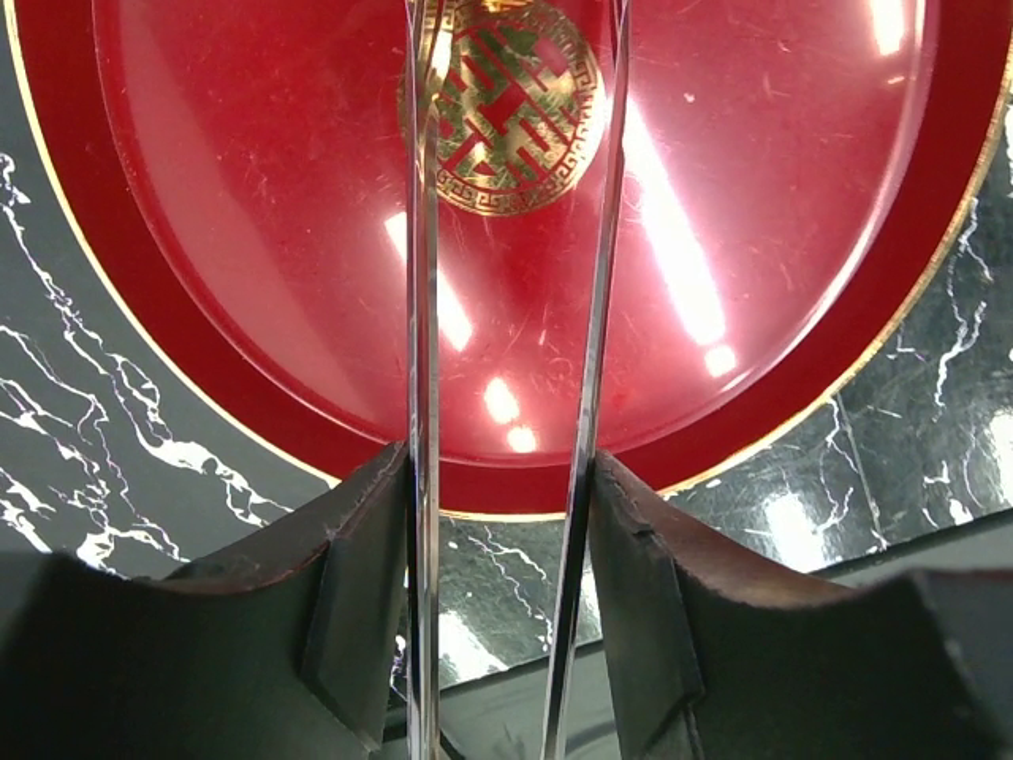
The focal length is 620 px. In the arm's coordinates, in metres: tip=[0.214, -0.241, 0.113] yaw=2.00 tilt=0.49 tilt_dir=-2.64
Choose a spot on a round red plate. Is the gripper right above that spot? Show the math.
Round red plate: pixel (808, 135)
Spot straight below the gripper: (514, 340)
Offset right in the image ≈ 0.099 m
Offset up in the image ≈ 0.077 m
Image right, in the arm's axes = (cos(yaw), sin(yaw)) = (cos(2.00), sin(2.00)) = (-0.416, 0.909)
Image up, in the arm's axes = (-sin(yaw), cos(yaw)) = (-0.909, -0.416)
Move = offset right × image right + offset up × image up = 0.099 × (-0.416, 0.909) + 0.077 × (-0.909, -0.416) = (-0.111, 0.058) m
Target = tip + move = (0.214, -0.241) + (-0.111, 0.058) = (0.103, -0.183) m
Length of the move = √((-0.111)² + 0.058²) = 0.125 m
Lined up (within 0.02 m)? 0.125 ≥ 0.02, so no
